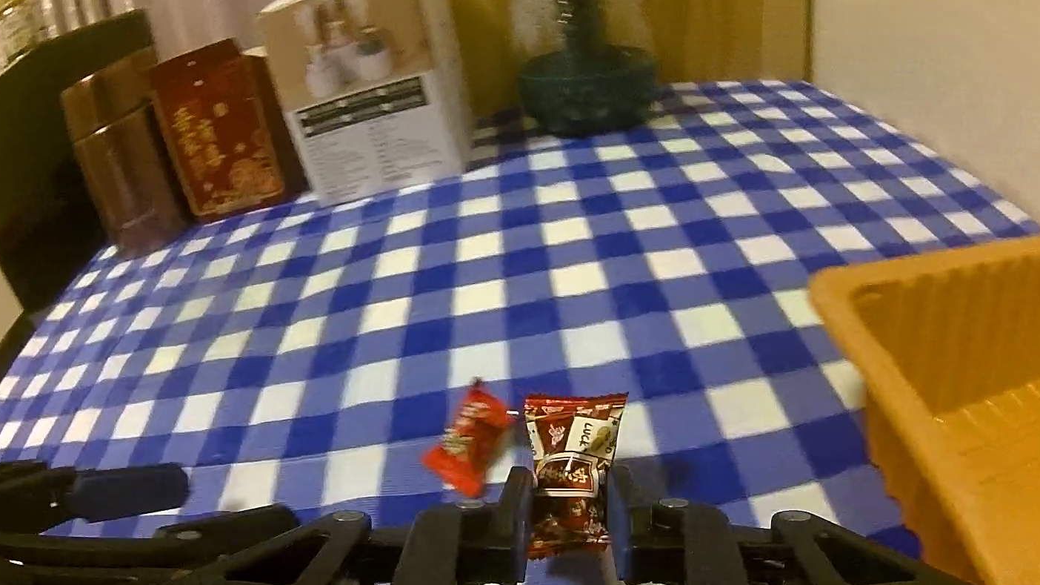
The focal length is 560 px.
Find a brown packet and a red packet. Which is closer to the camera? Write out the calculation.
Brown packet: at (571, 434), depth ≈ 14.9 cm
Red packet: at (464, 454), depth ≈ 20.7 cm
Compare the depths: 14.9 < 20.7
Closer: brown packet
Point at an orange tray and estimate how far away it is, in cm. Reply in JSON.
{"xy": [1012, 363], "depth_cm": 19.0}
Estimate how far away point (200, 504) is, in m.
0.212
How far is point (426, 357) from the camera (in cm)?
27.1
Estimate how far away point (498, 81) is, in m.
0.527
